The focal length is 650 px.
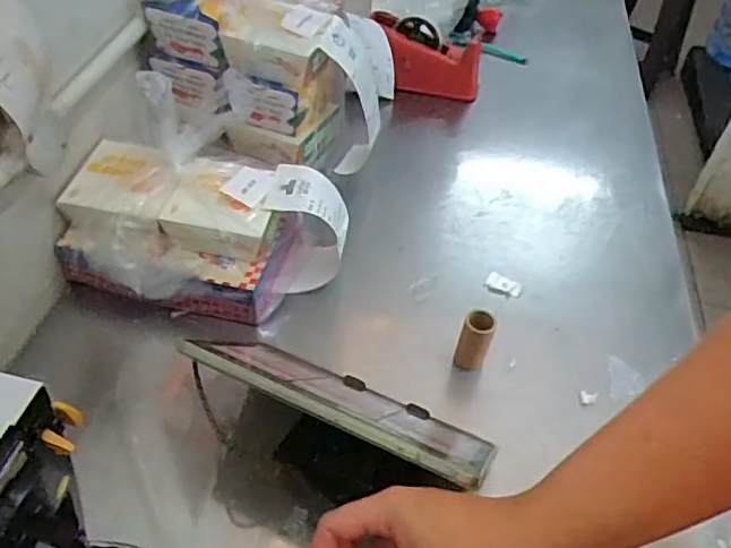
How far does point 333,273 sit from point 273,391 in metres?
0.27

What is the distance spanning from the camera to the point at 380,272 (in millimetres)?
753

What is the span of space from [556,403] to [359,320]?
0.722ft

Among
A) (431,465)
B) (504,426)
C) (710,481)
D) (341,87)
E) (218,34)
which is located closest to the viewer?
(710,481)

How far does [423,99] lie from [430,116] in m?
0.03

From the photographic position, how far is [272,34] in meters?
0.71

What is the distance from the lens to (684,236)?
2.02 m

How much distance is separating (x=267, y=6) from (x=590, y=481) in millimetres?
630

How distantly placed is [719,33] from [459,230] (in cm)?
219.9

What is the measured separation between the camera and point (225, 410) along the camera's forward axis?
2.194ft

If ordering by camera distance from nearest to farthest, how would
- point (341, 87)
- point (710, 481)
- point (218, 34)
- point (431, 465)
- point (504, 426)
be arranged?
point (710, 481), point (431, 465), point (504, 426), point (218, 34), point (341, 87)

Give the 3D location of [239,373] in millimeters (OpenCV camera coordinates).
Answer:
(-96, 76, 495)

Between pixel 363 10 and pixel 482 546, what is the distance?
0.90 metres

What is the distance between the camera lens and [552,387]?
26.14 inches

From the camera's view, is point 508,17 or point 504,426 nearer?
point 504,426

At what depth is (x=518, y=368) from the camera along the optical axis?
679 mm

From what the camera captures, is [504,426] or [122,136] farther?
[122,136]

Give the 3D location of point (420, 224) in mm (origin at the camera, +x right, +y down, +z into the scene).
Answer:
(70, -63, 825)

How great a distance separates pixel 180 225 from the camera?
657 mm

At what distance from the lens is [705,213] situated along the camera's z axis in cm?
201.0

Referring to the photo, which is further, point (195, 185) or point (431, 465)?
point (195, 185)

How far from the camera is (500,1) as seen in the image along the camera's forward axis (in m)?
1.28

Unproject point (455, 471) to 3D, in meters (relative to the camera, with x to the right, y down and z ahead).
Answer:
(0.062, 0.135, 0.444)
